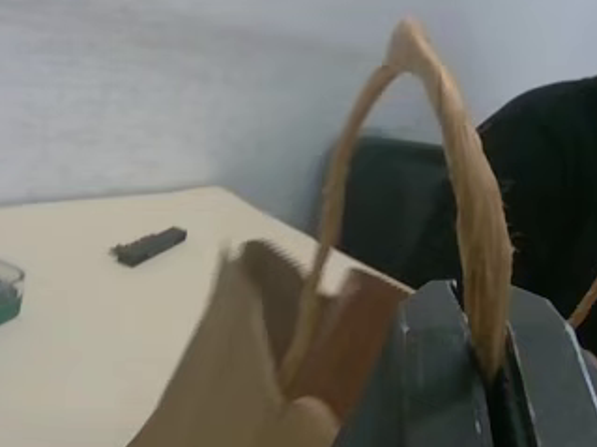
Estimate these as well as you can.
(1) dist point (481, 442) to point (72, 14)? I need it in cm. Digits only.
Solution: 81.8
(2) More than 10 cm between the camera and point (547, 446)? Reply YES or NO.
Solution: NO
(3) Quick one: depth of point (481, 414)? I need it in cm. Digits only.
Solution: 6.4
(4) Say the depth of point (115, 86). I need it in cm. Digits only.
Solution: 89.2
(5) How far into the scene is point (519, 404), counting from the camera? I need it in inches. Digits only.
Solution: 2.6
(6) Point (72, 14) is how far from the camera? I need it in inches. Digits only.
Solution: 31.6
